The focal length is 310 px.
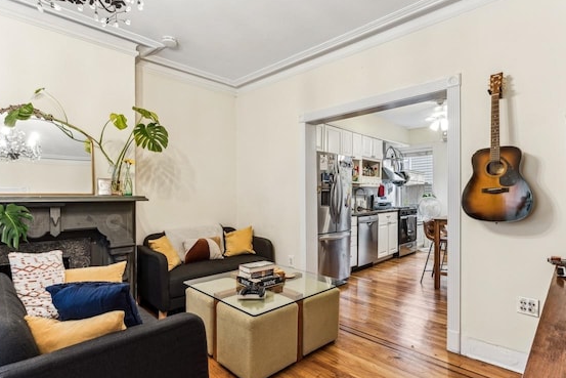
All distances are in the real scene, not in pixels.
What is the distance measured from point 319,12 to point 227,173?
2430mm

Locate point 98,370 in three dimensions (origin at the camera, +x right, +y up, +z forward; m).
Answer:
(-0.66, -0.65, 1.14)

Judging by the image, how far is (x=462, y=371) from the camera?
2100 millimetres

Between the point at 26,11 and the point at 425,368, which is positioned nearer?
the point at 425,368

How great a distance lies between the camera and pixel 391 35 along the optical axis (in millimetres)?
2847

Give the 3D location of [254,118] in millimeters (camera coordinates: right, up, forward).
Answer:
(-381, 954, 4278)

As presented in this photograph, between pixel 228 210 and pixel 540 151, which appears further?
pixel 228 210

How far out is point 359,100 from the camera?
308cm

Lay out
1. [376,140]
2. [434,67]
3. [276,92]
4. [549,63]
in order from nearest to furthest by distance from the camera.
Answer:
[549,63], [434,67], [276,92], [376,140]

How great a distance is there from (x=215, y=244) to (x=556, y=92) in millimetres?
3329

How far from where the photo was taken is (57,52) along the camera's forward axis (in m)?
2.88

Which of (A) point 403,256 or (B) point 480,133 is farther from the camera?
(A) point 403,256

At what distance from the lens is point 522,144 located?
6.90 feet

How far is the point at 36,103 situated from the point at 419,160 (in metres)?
6.83

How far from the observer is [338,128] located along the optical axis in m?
4.84

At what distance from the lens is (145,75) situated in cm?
366

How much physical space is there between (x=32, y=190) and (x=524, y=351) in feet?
13.0

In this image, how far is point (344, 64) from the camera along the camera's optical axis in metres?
3.24

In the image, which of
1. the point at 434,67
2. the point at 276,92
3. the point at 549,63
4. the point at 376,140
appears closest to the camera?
the point at 549,63

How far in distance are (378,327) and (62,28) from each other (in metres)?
3.89

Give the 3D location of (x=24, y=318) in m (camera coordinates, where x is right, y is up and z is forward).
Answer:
(-1.07, -0.53, 1.33)

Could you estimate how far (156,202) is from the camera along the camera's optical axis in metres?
3.74

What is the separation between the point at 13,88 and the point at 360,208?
472 cm
